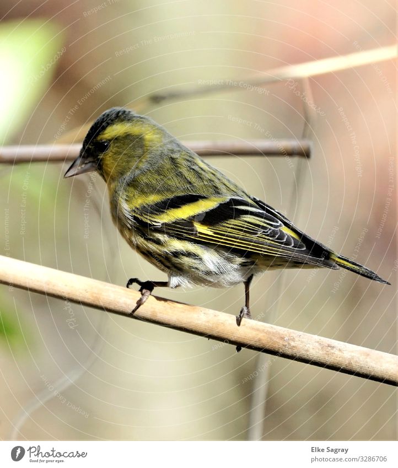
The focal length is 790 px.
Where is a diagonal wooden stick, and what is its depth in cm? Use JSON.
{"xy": [281, 75], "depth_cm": 28.5}
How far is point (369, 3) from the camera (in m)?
0.301
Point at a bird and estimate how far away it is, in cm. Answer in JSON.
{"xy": [192, 211], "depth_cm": 27.0}
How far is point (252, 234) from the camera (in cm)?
26.2
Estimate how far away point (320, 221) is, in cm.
28.8
